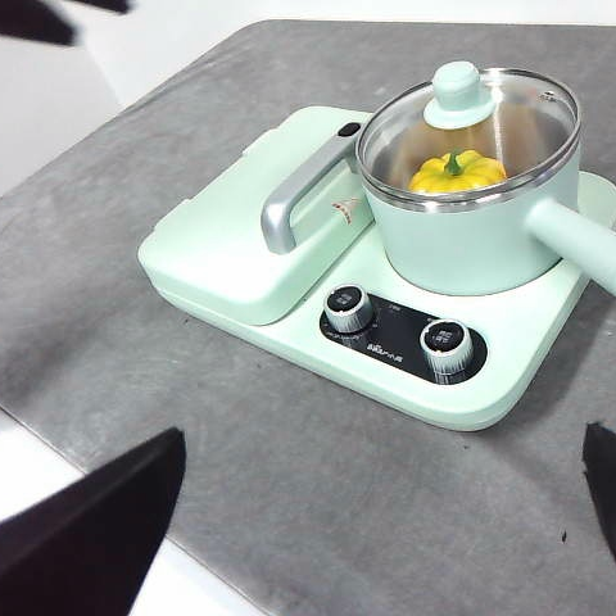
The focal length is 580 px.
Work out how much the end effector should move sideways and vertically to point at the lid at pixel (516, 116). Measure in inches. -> Right by 3.9 inches and up by 1.9 inches
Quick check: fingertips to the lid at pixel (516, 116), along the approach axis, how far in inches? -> 13.6 inches
